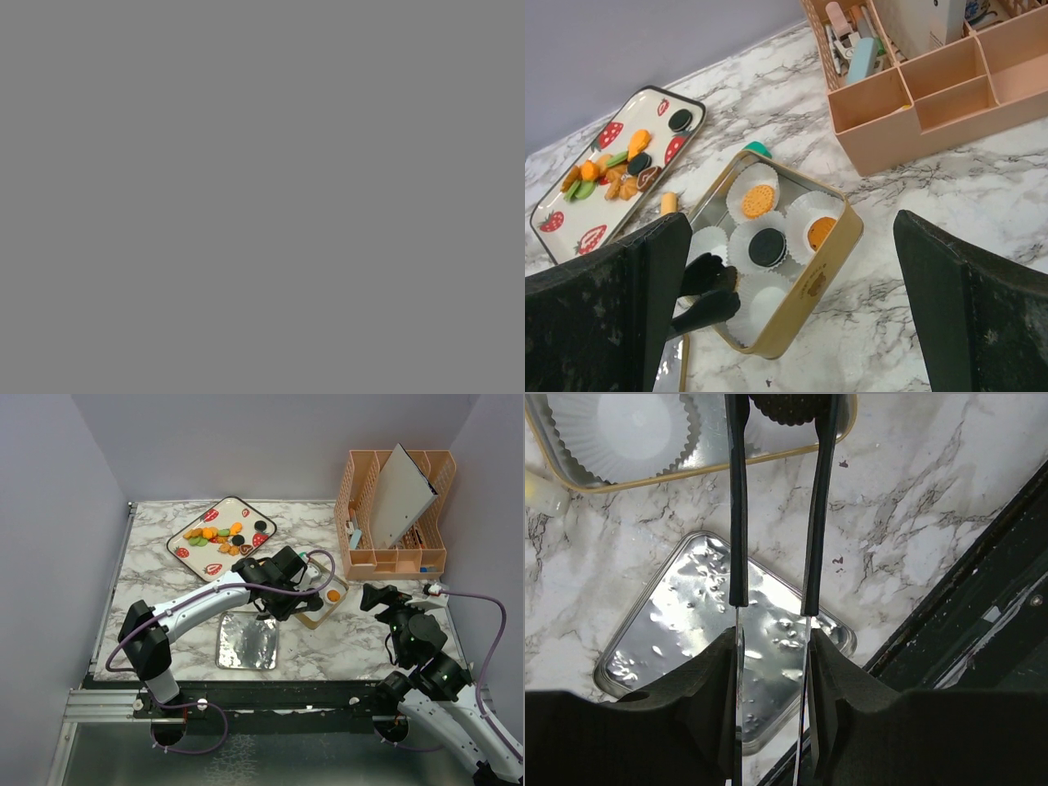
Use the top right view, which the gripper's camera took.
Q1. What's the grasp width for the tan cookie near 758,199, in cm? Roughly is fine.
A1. roughly 5 centimetres

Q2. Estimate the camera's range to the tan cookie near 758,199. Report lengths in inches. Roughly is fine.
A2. roughly 18 inches

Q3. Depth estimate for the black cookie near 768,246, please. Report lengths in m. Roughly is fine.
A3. roughly 0.42 metres

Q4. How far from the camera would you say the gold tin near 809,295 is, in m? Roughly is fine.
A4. roughly 0.36 metres

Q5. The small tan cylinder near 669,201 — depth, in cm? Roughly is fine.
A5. roughly 54 centimetres

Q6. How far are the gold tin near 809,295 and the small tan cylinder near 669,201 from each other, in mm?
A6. roughly 283 millimetres

